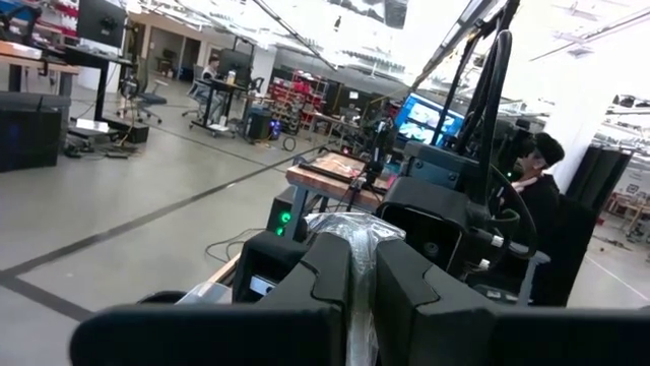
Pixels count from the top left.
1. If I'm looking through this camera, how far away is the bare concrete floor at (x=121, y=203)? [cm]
That's 265.4 centimeters.
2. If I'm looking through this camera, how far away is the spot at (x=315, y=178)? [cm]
That's 166.9 centimeters.
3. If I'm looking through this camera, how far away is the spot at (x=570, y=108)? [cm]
That's 454.9 centimeters.
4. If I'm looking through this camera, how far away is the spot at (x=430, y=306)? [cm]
That's 5.7 centimeters.
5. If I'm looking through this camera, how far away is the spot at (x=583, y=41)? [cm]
That's 414.4 centimeters.
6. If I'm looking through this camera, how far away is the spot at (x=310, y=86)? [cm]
That's 580.4 centimeters.
